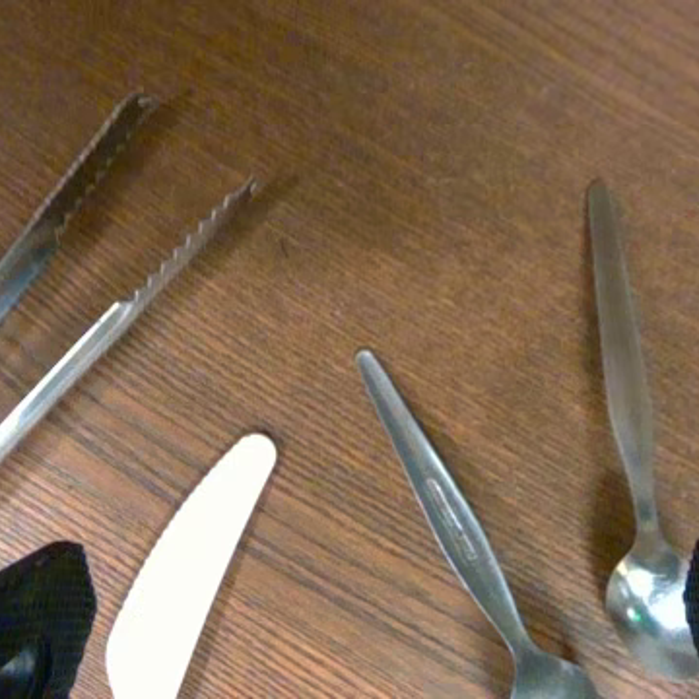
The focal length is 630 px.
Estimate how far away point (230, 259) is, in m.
0.184
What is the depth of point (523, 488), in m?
0.176
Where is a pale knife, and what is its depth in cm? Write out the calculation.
Location: (156, 630)
Endpoints: (151, 550), (223, 580)
Apparent span = √((223 - 151)² + (580 - 550)²) = 78 px
Physical span ≈ 2.1 cm
Depth = focal length × physical span / apparent span = 630 × 2.1 / 78 = 17.0 cm
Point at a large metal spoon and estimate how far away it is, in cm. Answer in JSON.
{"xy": [645, 604], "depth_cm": 16.9}
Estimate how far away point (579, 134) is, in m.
0.189
